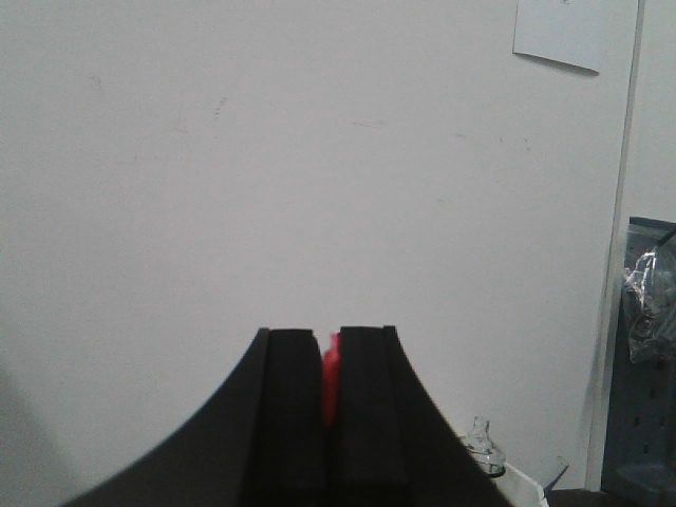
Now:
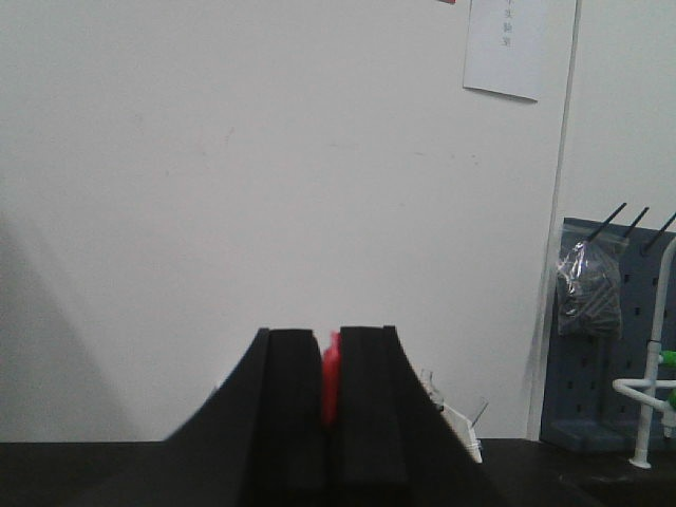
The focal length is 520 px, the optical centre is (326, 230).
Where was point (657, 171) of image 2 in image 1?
out of view
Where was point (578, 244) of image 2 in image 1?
[648, 249]
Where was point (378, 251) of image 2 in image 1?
[409, 261]
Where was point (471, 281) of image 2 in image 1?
[521, 297]
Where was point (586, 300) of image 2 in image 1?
[662, 319]
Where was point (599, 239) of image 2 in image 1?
[672, 243]
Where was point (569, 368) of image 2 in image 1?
[637, 401]
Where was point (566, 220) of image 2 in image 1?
[633, 220]
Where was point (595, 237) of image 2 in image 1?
[667, 240]
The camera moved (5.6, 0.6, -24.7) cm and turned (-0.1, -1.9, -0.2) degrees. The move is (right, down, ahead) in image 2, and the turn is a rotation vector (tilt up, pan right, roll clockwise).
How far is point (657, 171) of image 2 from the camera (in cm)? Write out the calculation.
Same point in image 1: out of view, so can't triangulate
Depth by eye ≈ 131.6 cm
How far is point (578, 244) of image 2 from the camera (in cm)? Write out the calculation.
Same point in image 1: (648, 249)
Lens distortion: small
With the camera's turn undone = (648, 249) rotated by (0.1, 1.9, 0.2) degrees = (672, 250)
Shift in x = 672 - 578 = 94 px
Pixels from centre = 672 - 326 = 346 px
Depth = (focal length · move right - pixels from centre · move ahead) / shift = (520 · 5.6 - 346 · (-24.7)) / 94 = (2912 - (-8546.2)) / 94 = 11458.2 / 94 = 121.9 cm
